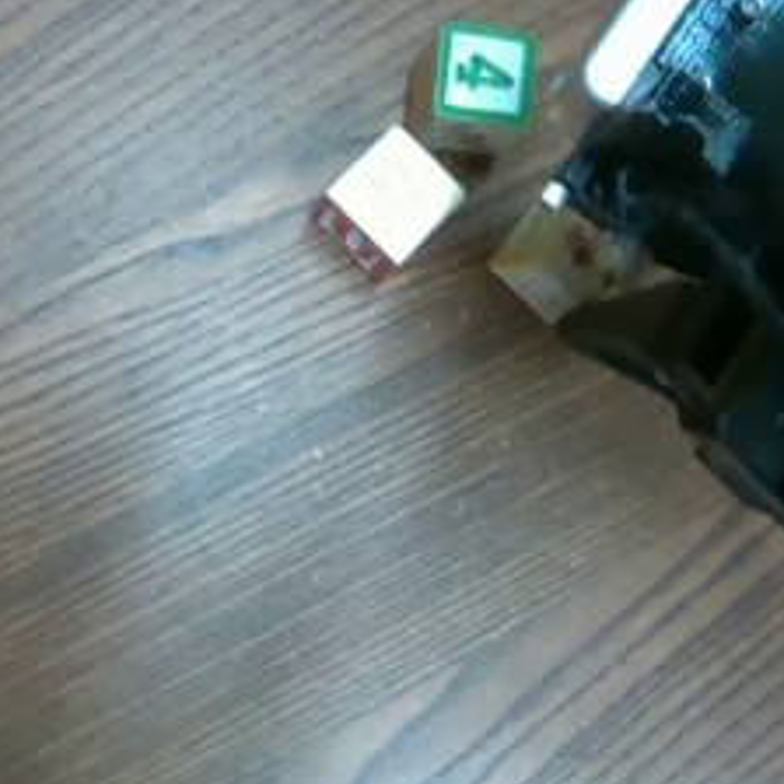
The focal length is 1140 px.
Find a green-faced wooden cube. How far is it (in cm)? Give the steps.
Location: (477, 71)
Opposite edges: (415, 81), (536, 95)
Apparent span = sqrt((536 - 415)**2 + (95 - 81)**2) = 122 px
Actual span ~ 3.6 cm
Depth = focal length * actual span / apparent span = 1140 * 3.6 / 122 = 33.6 cm
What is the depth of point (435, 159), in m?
0.364
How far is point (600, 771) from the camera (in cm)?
36.1
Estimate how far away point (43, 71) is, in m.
0.350
